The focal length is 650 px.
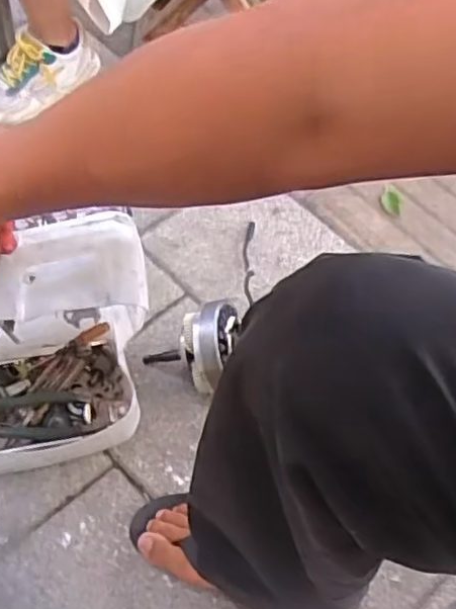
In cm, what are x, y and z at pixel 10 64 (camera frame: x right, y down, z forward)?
(-34.3, -36.8, 104.3)

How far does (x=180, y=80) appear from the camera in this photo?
325 millimetres

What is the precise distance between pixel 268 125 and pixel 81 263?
0.297 meters

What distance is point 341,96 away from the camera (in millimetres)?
303

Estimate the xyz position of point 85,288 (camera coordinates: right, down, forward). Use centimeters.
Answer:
(-13.1, -1.2, 59.0)

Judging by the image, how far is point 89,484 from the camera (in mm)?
793

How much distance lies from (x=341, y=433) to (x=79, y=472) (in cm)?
50.4

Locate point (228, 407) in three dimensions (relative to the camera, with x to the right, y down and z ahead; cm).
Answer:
(-0.1, 7.6, 47.3)

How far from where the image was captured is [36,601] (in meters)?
0.693

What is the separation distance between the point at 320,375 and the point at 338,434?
0.124 feet

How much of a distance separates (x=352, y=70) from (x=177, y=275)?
679 millimetres

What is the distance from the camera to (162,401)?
2.833 ft

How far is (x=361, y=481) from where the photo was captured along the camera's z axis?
1.277 feet

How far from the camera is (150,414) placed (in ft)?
2.788

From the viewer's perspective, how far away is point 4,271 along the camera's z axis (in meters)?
0.542

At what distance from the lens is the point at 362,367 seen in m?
0.367
